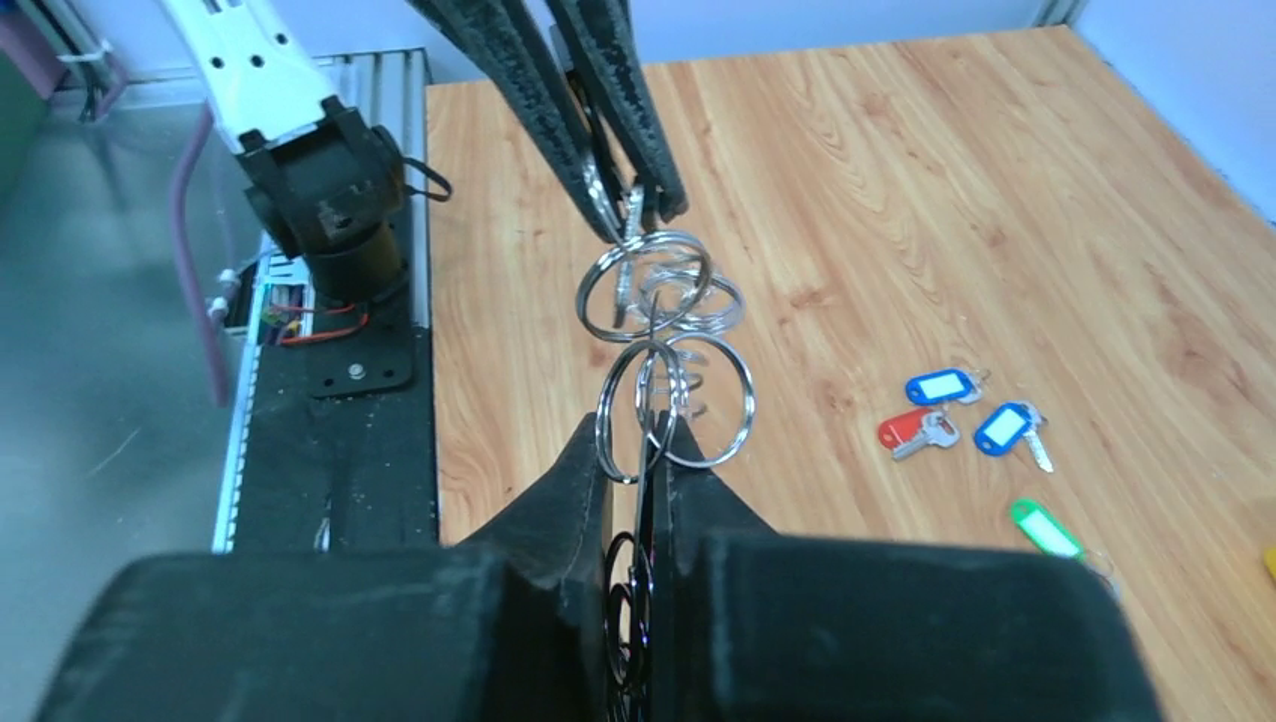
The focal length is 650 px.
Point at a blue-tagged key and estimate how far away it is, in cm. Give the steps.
Location: (941, 387)
Opposite edges: (905, 388), (978, 385)
Apparent size = √((978 - 905)² + (388 - 385)²) = 73 px
Real size ≈ 5.3 cm
Distance = focal length × real size / apparent size = 650 × 5.3 / 73 = 47.2 cm
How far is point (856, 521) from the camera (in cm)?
40.0
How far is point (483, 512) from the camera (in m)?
0.399
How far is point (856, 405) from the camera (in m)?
0.445
